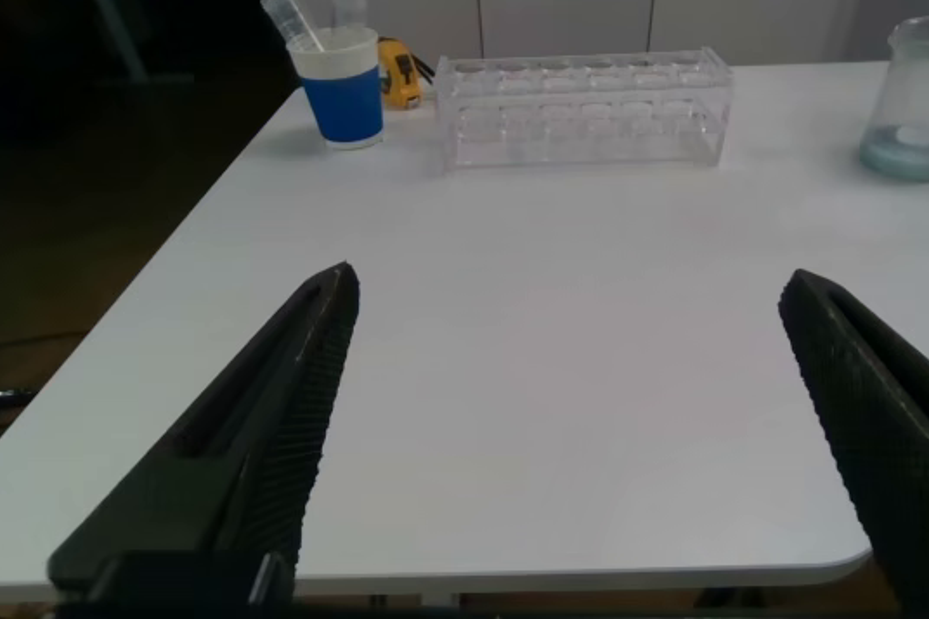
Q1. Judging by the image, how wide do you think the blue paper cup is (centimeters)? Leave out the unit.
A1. 6.2

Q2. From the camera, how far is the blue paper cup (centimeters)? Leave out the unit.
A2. 47.4

